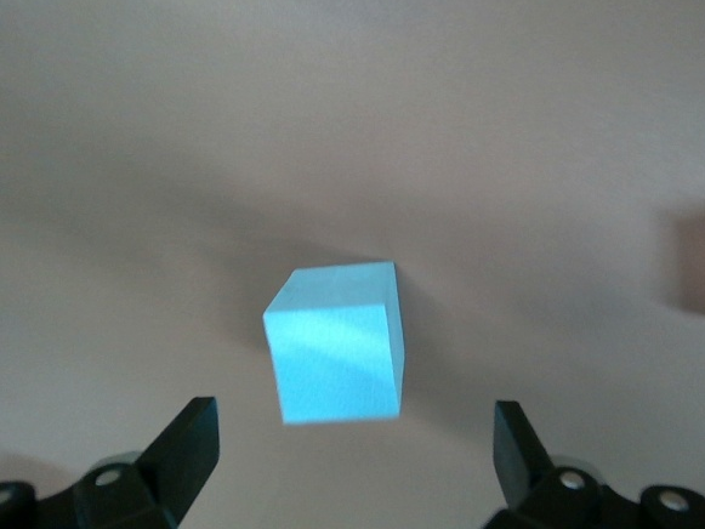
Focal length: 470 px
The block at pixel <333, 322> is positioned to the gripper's left.
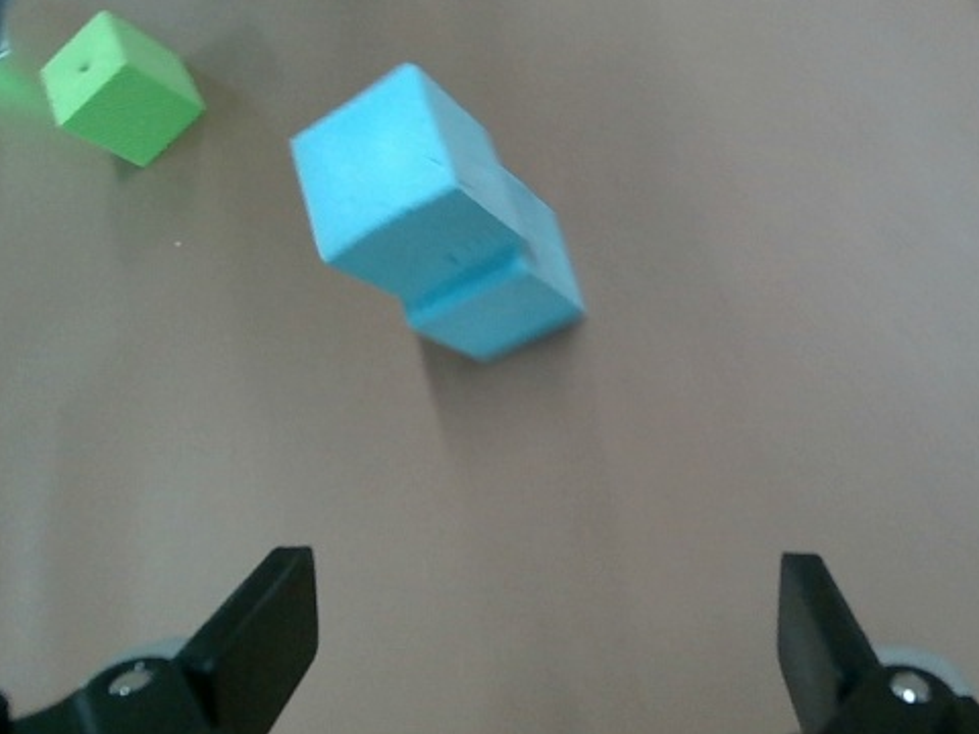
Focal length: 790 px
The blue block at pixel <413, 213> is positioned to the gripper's left.
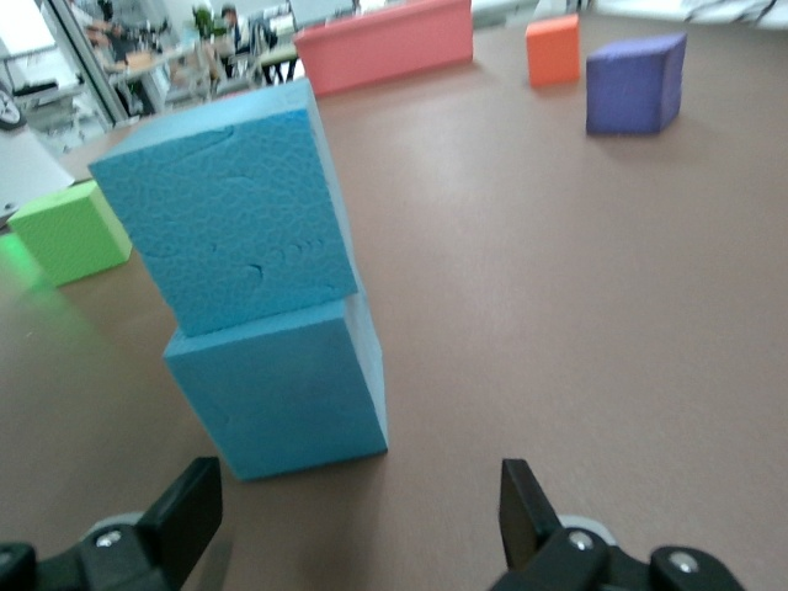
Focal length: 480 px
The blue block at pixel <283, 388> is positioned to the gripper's left.
